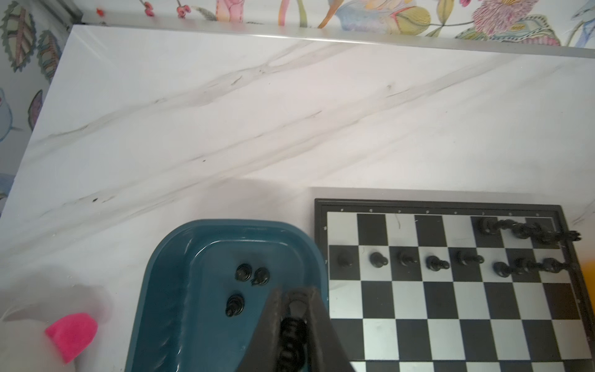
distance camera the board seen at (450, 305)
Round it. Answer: 23 centimeters
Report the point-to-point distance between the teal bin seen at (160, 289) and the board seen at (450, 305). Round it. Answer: 30 centimeters
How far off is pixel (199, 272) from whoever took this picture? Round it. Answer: 24 centimeters
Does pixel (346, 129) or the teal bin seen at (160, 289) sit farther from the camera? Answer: pixel (346, 129)
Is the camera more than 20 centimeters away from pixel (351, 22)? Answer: yes
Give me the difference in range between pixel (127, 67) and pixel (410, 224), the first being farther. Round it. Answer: 7 centimeters
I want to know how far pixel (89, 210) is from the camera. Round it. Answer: 26 centimeters
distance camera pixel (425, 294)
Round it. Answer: 23 centimeters
